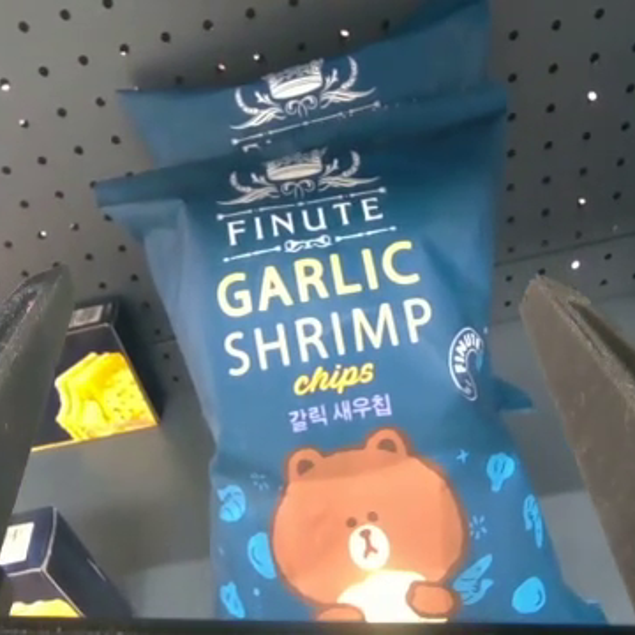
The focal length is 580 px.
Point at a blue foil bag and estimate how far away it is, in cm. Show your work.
Pixel: (203, 122)
Edge pixels: (141, 134), (486, 33)
Size in the image = √((486 - 141)² + (134 - 33)²) = 359 px
True size ≈ 18.9 cm
Distance from the camera = focal length · true size / size in the image = 580 · 18.9 / 359 = 30.5 cm
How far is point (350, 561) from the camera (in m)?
0.253
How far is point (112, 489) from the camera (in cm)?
42.5
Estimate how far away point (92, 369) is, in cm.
42.9
